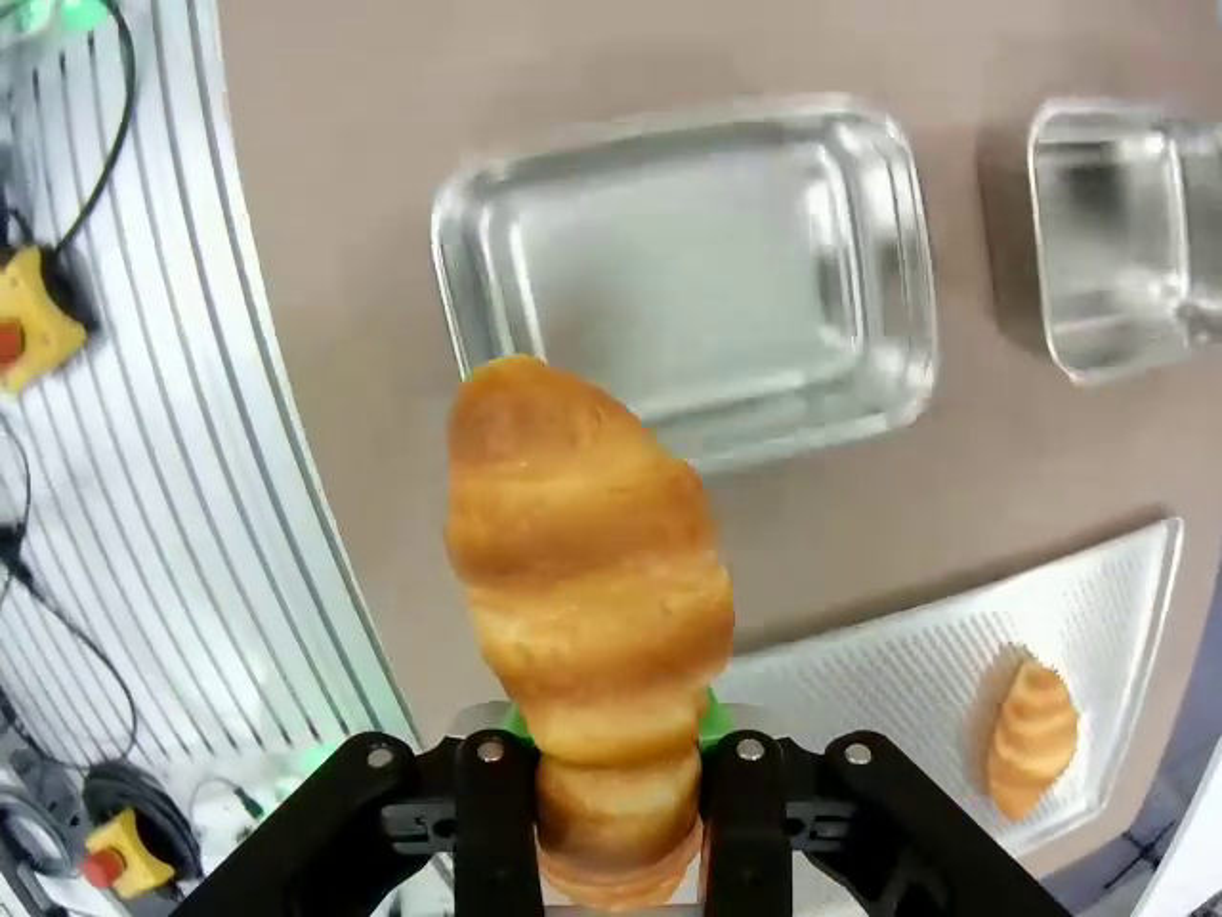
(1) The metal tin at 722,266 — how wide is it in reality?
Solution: 13.3 cm
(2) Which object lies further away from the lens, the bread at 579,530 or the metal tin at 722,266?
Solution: The metal tin
